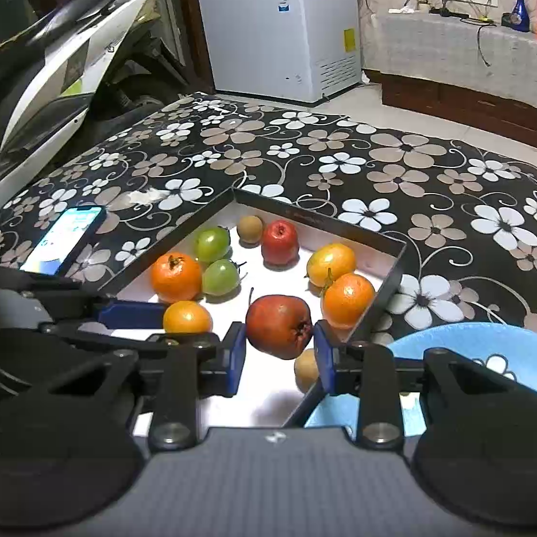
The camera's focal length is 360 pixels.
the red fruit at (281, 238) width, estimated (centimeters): 3.0
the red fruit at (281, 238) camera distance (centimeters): 28.6
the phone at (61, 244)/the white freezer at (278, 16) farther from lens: white freezer
